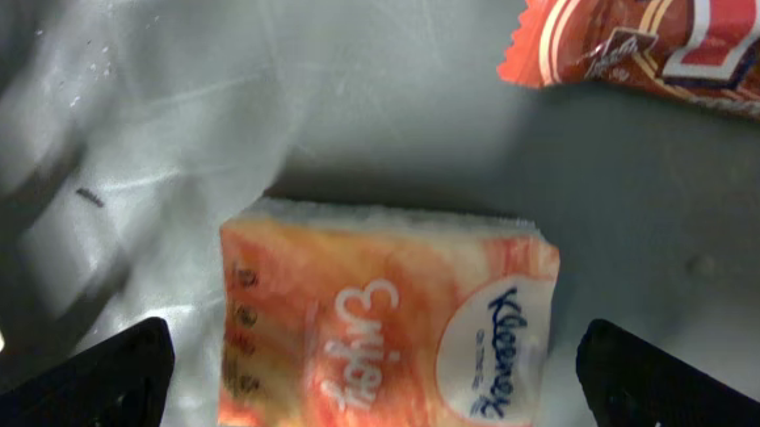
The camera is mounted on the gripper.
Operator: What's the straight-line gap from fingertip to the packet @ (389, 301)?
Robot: Around 0.6 inches
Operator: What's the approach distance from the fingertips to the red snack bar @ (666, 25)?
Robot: Around 0.5 inches
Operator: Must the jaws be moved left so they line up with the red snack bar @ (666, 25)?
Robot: No
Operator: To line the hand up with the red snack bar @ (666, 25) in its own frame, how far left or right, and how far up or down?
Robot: Right: 2.2 inches and up: 2.6 inches
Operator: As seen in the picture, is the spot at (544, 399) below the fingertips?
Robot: Yes
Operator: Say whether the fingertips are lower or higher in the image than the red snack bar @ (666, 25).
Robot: Lower
